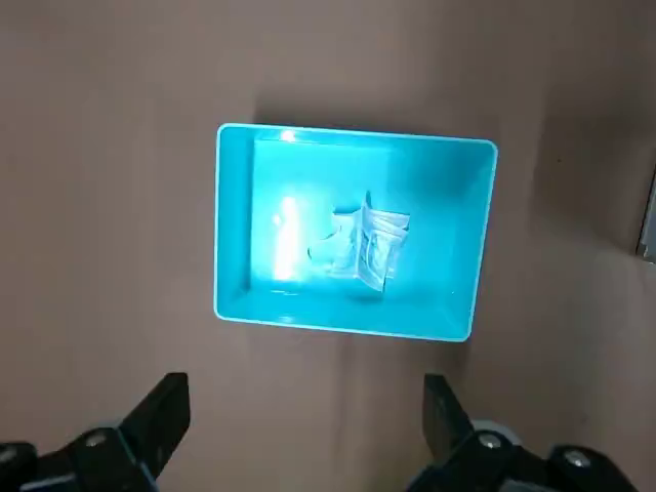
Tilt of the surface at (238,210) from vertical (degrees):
7°
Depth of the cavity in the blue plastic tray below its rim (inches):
3.7 in
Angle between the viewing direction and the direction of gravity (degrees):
11°
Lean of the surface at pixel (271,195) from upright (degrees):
90°
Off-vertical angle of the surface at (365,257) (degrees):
86°
